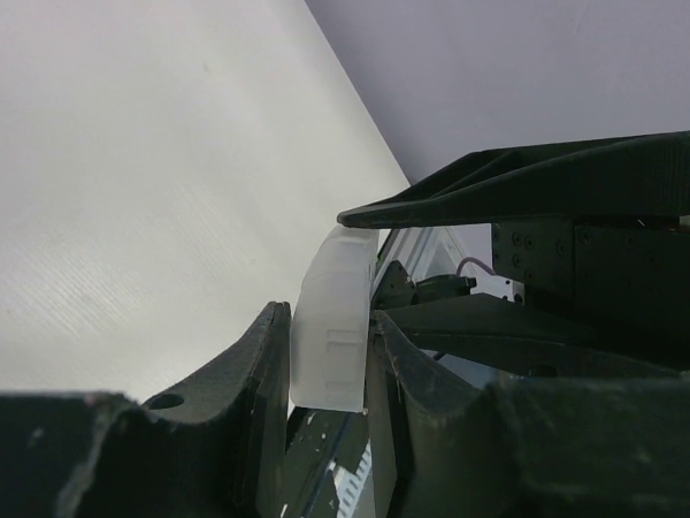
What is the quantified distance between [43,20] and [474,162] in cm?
37.9

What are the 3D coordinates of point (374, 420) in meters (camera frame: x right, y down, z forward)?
(0.007, 0.037, 0.103)

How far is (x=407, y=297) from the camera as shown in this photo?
0.65 metres

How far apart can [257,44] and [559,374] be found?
541 mm

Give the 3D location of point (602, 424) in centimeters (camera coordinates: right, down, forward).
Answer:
(1.9, 1.2, 3.4)

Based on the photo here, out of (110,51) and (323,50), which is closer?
(110,51)

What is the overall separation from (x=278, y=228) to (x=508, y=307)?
36.4cm

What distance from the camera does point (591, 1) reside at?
57.1cm

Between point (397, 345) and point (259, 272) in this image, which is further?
point (259, 272)

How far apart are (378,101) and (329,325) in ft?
2.27

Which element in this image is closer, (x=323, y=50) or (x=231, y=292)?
(x=231, y=292)

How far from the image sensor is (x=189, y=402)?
0.07 metres

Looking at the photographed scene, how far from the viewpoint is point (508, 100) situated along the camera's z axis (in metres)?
0.69

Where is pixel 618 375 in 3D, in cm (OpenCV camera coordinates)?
(8.9, 3.8, 14.6)

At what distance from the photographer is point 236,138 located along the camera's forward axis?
50.2 centimetres

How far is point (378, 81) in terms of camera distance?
73.7 centimetres

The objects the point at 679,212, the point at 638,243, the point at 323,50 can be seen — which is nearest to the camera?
the point at 679,212

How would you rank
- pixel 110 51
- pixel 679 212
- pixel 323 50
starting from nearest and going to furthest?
pixel 679 212 → pixel 110 51 → pixel 323 50

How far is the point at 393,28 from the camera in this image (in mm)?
676

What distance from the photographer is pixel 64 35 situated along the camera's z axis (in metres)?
0.38

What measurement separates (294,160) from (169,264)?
229mm

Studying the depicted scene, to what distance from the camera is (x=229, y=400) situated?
7.1cm

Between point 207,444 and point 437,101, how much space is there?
747mm
